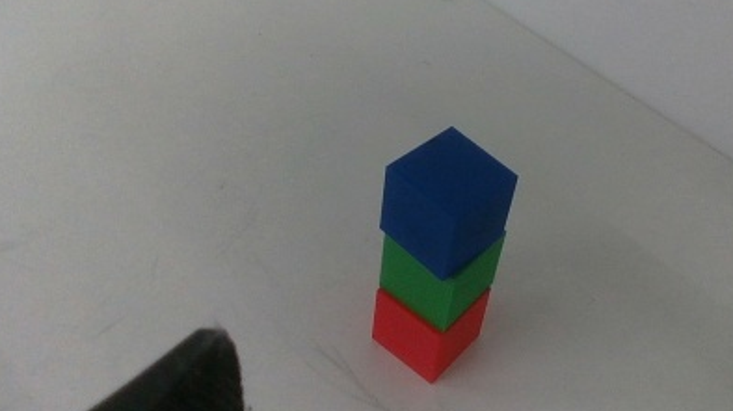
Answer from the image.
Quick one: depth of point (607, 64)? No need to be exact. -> 74 centimetres
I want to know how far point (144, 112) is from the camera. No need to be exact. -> 67 centimetres
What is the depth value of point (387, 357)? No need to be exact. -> 54 centimetres
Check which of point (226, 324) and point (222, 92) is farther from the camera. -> point (222, 92)
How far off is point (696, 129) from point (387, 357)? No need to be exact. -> 35 centimetres
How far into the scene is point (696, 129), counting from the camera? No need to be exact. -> 70 centimetres
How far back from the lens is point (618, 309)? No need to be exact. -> 58 centimetres
